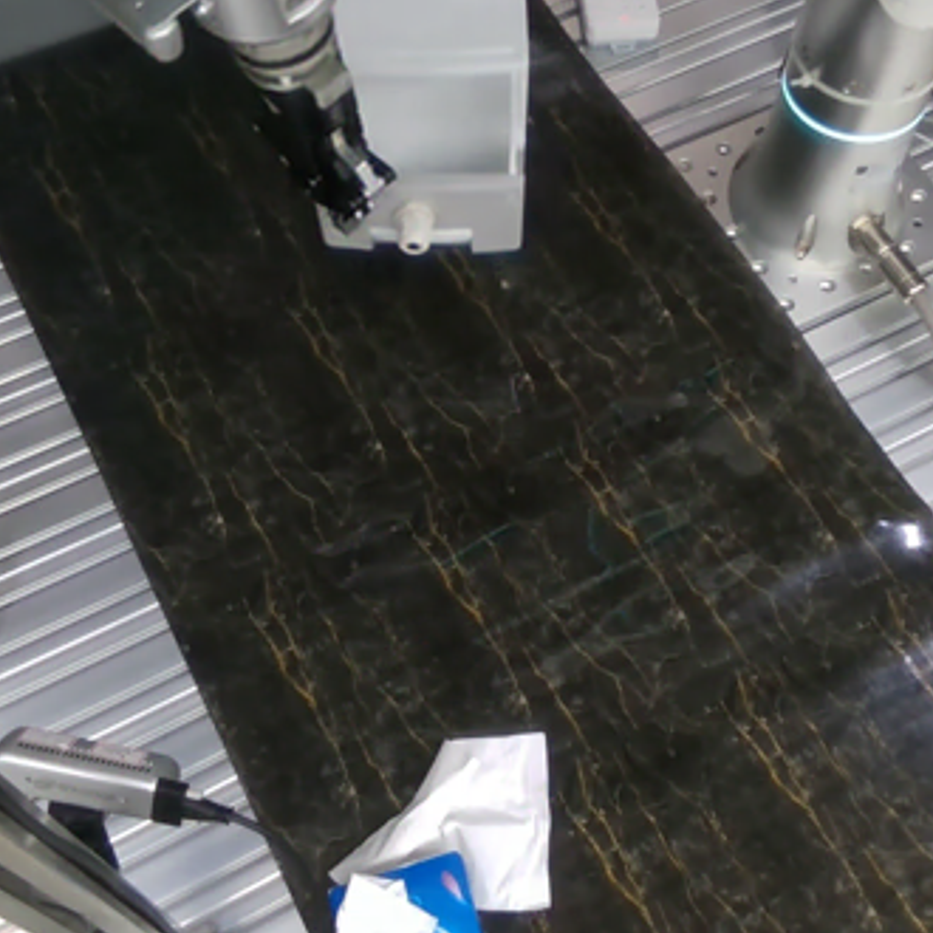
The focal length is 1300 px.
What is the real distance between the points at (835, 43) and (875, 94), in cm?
5.4
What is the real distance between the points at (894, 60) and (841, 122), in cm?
7.9
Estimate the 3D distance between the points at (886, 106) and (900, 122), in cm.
3.2
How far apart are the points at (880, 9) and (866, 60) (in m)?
0.05
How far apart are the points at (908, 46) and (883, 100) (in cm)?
5.8
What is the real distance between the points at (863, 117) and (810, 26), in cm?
8.5
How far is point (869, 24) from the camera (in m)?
0.98
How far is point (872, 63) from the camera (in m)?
1.01
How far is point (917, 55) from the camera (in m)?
1.00
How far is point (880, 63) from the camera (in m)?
1.00
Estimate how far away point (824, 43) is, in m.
1.02
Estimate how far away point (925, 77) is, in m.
1.03
